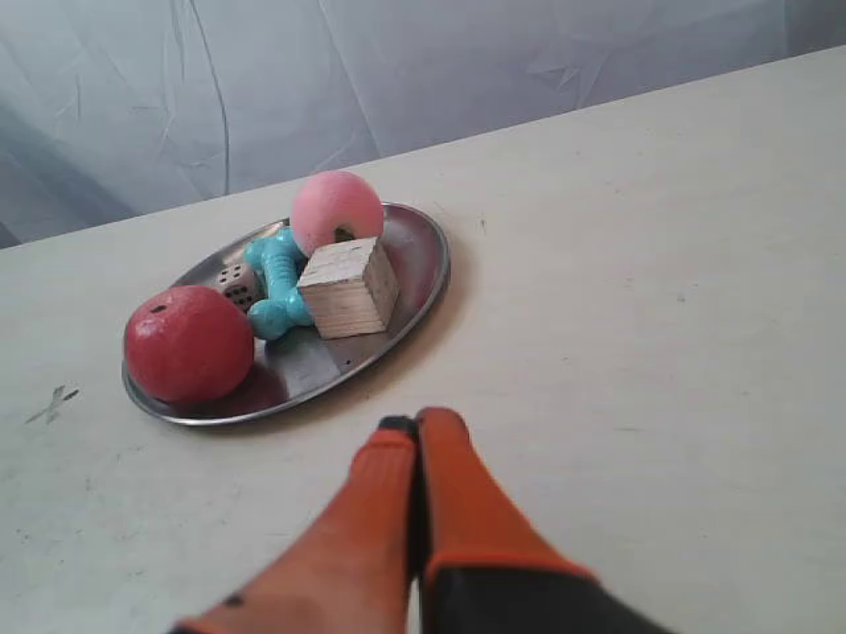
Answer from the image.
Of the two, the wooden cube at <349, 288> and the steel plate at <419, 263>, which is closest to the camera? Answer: The wooden cube.
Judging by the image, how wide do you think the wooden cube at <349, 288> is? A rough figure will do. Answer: 69 mm.
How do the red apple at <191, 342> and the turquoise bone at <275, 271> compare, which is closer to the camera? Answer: The red apple.
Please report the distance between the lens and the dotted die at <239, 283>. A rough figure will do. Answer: 545 mm.
